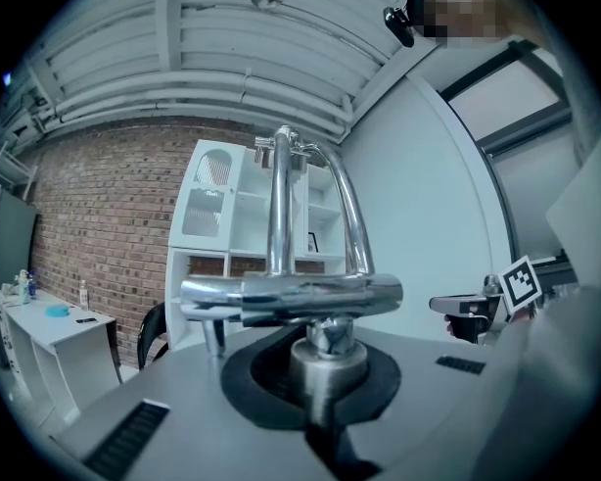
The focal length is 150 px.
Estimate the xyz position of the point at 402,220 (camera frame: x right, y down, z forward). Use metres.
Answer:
(0.692, -0.134, 0.882)

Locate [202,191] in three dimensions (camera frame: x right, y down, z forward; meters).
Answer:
(-0.509, -0.255, 0.664)

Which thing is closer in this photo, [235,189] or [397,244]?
[235,189]

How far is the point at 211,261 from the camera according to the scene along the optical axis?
2.938ft

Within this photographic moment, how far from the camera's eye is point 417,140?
73.4 centimetres

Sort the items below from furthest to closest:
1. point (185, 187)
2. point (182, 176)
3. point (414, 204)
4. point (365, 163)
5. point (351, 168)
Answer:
point (351, 168) > point (365, 163) > point (182, 176) > point (414, 204) > point (185, 187)

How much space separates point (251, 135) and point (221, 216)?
38.91 inches

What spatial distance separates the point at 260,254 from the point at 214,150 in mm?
671

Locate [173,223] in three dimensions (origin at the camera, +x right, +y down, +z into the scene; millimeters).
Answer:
(-605, -81, 578)

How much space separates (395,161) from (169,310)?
165.0 centimetres

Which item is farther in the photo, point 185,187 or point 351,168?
point 351,168

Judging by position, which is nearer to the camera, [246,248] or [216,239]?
[216,239]

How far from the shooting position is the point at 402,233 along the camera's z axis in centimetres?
87.9

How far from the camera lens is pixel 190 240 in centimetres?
60.1

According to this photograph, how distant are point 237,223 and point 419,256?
3.865ft

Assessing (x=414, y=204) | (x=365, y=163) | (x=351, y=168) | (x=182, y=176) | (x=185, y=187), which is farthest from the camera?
(x=351, y=168)

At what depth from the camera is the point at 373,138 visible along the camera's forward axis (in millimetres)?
1108

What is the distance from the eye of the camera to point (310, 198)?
1.193m

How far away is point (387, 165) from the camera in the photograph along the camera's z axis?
0.994 meters

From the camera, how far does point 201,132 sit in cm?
99.4

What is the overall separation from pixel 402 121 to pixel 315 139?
2.965 ft

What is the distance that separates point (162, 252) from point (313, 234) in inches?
42.94

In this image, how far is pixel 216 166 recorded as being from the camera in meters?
0.713
